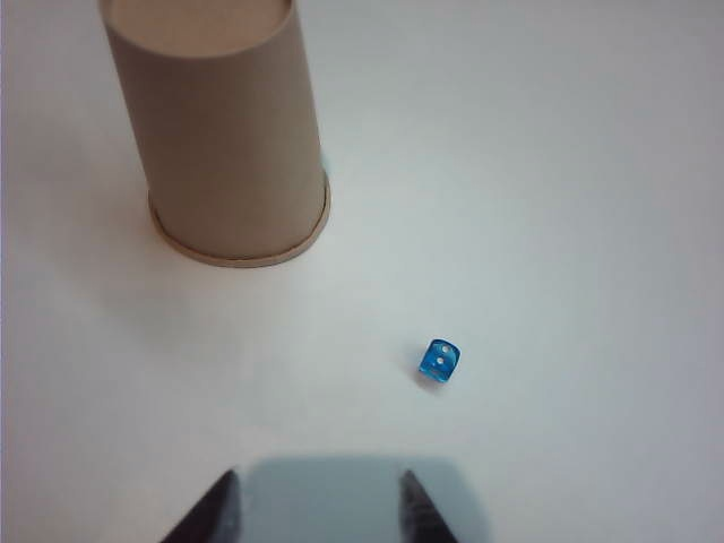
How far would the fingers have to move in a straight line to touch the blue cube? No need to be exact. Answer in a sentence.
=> I estimate 0.10 meters.
